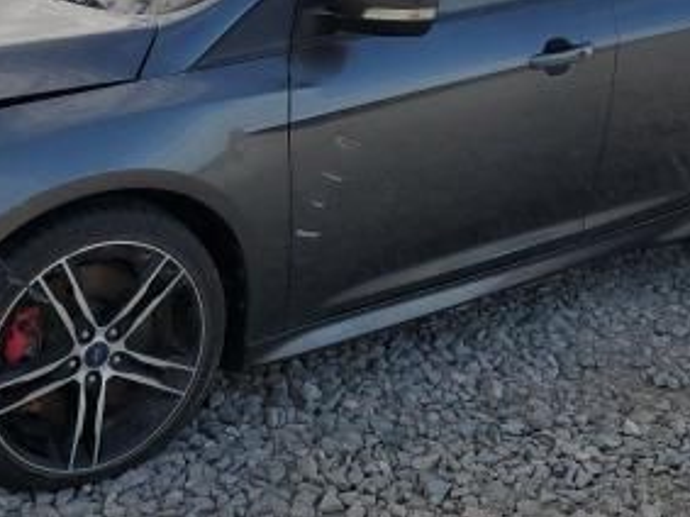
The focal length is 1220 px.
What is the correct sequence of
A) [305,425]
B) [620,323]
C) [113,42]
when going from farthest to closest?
[620,323] → [305,425] → [113,42]

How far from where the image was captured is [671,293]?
181 inches

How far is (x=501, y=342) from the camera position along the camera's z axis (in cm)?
405

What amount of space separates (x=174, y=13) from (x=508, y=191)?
1212 millimetres

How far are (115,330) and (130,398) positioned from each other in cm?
21

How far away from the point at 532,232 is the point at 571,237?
20 centimetres

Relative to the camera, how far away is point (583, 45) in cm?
374

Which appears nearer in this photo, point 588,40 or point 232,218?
point 232,218

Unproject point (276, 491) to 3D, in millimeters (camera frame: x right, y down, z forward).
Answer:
(-176, 588, 3155)

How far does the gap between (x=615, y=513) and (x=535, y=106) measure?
1.18 m

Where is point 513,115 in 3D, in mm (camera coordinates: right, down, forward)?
(492, -420, 3596)

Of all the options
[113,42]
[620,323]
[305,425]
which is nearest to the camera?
[113,42]

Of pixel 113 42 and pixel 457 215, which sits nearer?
pixel 113 42

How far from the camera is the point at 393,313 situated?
3531 millimetres

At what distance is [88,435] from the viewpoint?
305 centimetres

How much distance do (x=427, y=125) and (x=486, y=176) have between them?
311mm

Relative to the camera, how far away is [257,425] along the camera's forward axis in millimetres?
3432

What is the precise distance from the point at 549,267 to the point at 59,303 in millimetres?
1697

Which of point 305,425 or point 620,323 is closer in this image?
point 305,425

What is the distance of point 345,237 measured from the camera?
3.30 meters

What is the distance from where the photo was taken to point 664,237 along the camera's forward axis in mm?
4356

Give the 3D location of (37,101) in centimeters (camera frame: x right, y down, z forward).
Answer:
(-71, -36, 275)

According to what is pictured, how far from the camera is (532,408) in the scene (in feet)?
12.1
